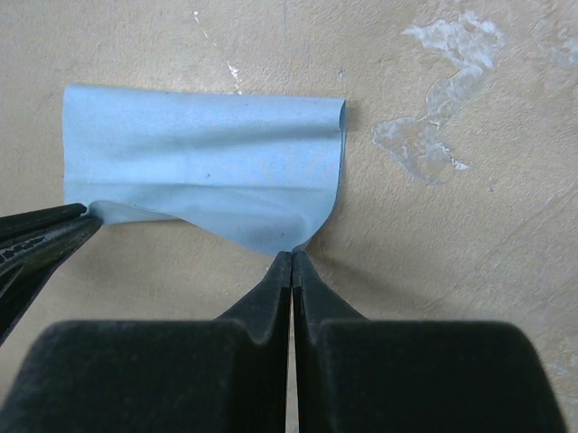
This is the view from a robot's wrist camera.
Width across the light blue cloth at pixel x=246, y=167, please. Answer in metres. 0.058 m
Along the viewing direction, how far away is the light blue cloth at pixel x=246, y=167? Answer in metres. 0.156 m
